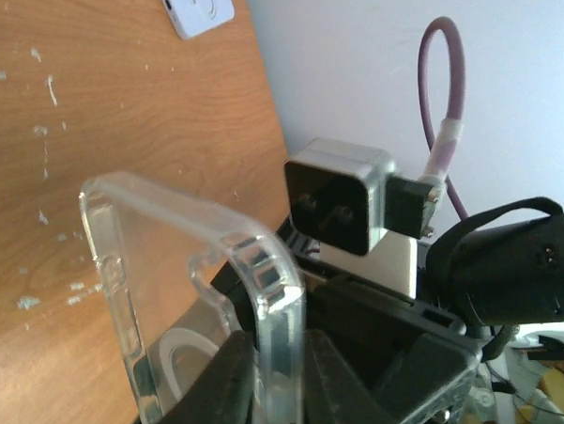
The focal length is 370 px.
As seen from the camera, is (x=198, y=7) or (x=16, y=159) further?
(x=198, y=7)

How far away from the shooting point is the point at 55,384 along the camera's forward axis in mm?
224

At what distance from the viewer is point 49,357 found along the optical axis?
22.3 cm

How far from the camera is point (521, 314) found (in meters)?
0.194

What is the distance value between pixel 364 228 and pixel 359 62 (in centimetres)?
53.9

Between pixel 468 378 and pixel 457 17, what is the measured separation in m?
0.583

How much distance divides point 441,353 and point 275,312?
0.081 m

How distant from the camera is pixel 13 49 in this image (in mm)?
231

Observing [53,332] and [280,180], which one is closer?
[53,332]

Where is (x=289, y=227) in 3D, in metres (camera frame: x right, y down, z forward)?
(0.013, 0.028, 0.635)

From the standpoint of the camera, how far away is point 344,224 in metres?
0.157

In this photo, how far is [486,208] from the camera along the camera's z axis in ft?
2.106

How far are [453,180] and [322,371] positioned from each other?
649 mm

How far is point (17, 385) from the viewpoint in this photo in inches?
8.03

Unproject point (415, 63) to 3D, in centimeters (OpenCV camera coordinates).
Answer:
(21.3, -23.7, 59.3)

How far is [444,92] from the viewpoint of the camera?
59.4cm

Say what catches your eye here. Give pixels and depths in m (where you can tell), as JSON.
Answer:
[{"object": "table", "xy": [86, 132], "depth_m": 0.274}, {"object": "clear case", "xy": [153, 265]}]

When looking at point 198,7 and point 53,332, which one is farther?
point 198,7
